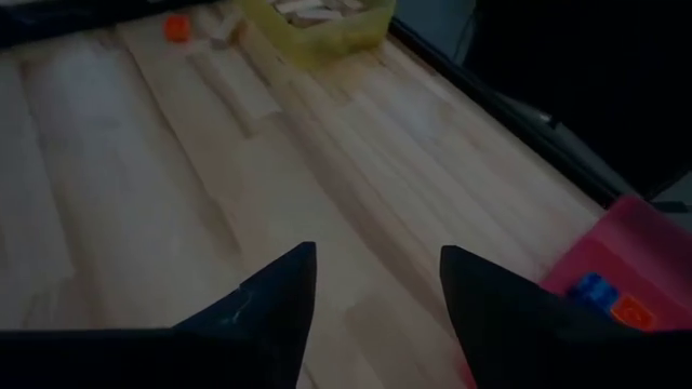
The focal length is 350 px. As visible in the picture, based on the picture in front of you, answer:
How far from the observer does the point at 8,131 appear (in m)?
0.41

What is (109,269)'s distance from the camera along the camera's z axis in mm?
329

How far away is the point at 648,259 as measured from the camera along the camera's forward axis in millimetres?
372

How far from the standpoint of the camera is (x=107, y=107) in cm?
44.9

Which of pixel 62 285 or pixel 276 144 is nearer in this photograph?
pixel 62 285

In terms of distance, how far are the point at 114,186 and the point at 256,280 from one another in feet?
1.26

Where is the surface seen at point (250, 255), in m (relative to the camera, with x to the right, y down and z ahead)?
(-0.098, 0.059, 0.350)

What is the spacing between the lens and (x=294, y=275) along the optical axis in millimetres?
81

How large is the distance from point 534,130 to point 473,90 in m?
0.11

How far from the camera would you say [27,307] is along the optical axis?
304 millimetres

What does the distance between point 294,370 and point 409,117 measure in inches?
17.36

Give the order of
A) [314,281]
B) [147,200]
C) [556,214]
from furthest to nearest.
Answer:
[556,214] > [147,200] > [314,281]

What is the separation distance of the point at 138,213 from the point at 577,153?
1.733 feet

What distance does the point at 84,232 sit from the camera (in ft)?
1.14

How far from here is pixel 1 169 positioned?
382 mm

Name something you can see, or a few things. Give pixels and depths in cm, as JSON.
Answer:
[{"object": "yellow tray", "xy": [323, 26], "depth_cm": 48.8}, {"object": "red tray", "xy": [638, 259], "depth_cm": 37.8}]

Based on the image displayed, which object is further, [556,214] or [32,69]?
[32,69]

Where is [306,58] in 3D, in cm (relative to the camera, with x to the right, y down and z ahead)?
(-6.3, -20.1, 51.5)
